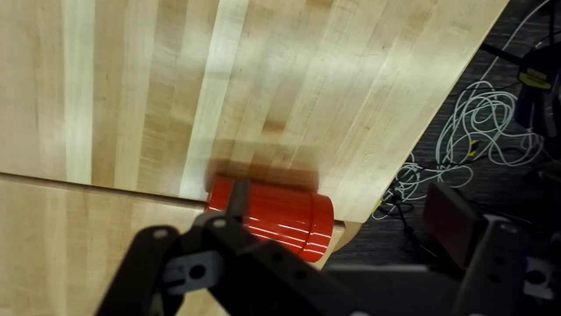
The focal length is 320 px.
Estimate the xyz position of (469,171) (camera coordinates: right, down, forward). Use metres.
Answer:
(1.165, 0.085, 1.985)

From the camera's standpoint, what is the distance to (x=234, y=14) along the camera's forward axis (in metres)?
0.308

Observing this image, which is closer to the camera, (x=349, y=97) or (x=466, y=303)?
(x=466, y=303)

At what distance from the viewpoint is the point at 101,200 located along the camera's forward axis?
0.399 metres

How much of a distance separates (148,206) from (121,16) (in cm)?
22.9

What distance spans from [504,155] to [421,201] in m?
0.550

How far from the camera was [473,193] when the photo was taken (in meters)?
2.105

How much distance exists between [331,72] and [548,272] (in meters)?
0.282

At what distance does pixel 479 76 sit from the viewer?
5.249 feet

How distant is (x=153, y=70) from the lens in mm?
322

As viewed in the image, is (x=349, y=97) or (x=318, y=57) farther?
(x=349, y=97)

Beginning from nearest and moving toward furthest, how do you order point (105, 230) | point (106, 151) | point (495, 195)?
1. point (106, 151)
2. point (105, 230)
3. point (495, 195)

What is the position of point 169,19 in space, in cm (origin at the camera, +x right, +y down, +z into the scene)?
(-10.4, -12.9, 29.9)

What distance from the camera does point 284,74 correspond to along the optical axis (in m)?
0.351

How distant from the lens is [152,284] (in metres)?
0.087

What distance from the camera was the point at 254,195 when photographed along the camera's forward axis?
0.376 m

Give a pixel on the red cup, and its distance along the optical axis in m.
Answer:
(285, 215), 0.374 m

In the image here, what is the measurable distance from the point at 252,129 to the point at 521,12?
1.558m
